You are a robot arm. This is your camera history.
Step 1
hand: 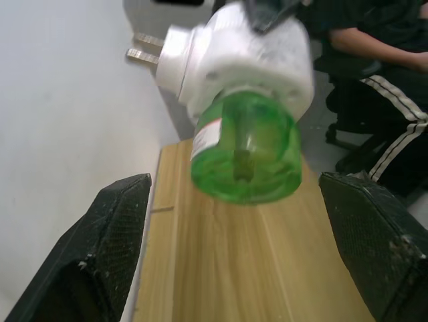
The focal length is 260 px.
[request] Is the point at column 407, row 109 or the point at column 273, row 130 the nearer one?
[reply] point at column 273, row 130
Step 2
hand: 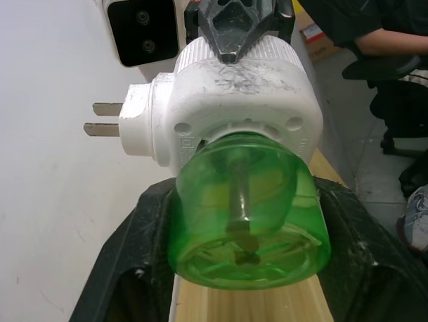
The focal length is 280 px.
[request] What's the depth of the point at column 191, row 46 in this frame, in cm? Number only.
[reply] 10
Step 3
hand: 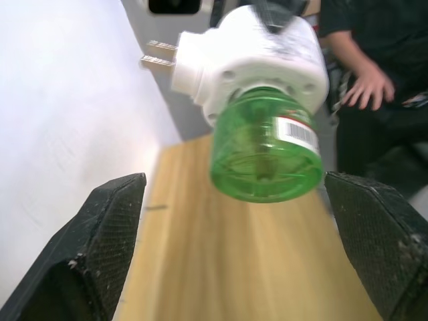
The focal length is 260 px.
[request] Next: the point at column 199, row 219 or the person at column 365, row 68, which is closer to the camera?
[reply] point at column 199, row 219
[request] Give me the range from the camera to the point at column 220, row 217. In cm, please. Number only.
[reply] 41
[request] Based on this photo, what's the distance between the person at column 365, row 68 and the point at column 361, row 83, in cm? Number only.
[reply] 6
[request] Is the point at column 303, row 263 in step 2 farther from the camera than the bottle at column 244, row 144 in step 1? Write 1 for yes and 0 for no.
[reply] 0
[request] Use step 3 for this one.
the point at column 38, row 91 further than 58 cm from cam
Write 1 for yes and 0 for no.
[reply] 0
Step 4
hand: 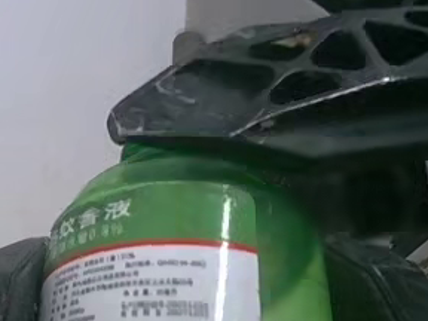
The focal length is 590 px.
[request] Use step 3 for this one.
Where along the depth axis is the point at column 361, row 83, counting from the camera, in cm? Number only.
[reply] 87
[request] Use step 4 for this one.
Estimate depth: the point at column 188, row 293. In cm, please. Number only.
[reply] 7
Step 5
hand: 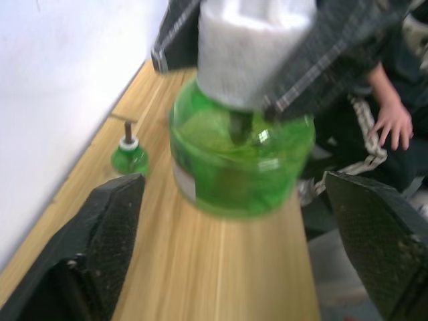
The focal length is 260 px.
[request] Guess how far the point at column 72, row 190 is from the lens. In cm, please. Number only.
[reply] 31
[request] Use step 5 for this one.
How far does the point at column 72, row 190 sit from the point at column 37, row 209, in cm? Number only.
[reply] 4
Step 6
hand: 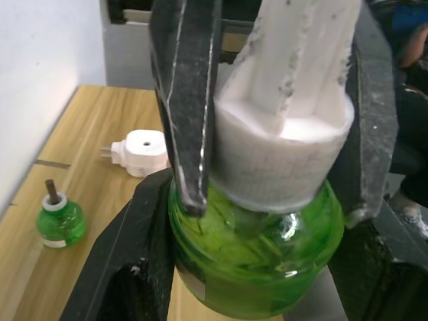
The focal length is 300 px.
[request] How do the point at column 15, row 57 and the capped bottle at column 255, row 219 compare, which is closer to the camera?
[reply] capped bottle at column 255, row 219
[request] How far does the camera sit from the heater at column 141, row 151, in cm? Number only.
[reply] 37
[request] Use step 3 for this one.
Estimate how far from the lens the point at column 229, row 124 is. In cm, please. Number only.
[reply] 11
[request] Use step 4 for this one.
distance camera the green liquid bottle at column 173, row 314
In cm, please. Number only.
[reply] 7
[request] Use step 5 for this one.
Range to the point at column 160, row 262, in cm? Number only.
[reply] 26
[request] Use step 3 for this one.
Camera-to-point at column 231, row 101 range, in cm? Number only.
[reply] 12
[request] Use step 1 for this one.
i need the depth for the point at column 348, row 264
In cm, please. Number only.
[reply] 8
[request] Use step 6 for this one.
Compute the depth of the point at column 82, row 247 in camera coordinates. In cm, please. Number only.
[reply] 31
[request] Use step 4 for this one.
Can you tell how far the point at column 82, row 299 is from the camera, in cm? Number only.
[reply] 7
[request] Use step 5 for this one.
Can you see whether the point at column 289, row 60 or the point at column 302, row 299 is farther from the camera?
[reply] point at column 302, row 299
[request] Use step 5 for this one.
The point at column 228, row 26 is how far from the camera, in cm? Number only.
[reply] 6
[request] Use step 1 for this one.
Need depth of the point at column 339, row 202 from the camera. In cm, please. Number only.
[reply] 9
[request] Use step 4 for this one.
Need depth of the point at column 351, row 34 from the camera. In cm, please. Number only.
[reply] 9
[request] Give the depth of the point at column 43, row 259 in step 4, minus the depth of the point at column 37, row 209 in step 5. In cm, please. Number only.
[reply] -20
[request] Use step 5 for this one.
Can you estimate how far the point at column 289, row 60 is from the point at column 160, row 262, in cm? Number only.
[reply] 25
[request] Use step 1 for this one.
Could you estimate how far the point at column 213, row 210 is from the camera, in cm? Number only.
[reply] 44
